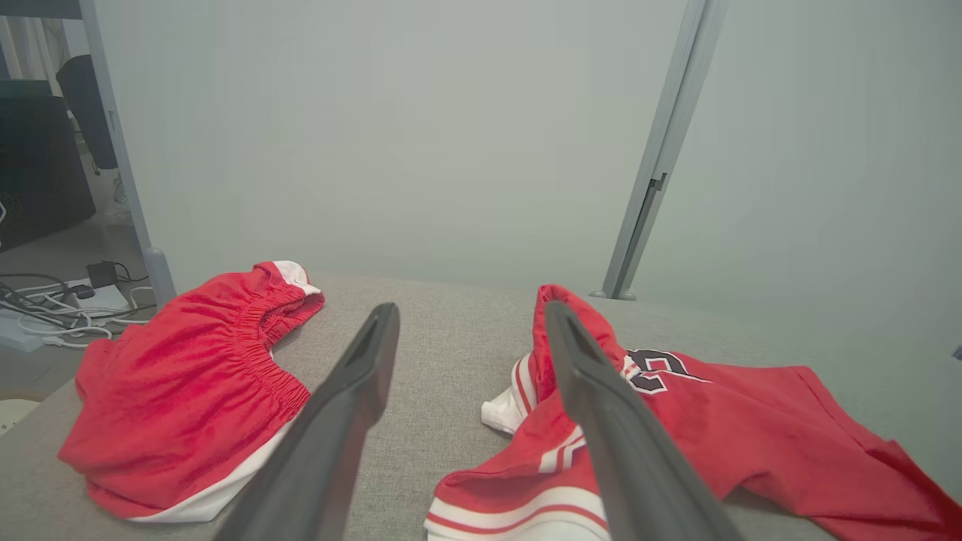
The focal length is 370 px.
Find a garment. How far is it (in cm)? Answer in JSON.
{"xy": [192, 399], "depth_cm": 22.0}
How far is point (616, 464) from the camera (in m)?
0.063
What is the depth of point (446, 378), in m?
0.311
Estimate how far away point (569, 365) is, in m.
0.082
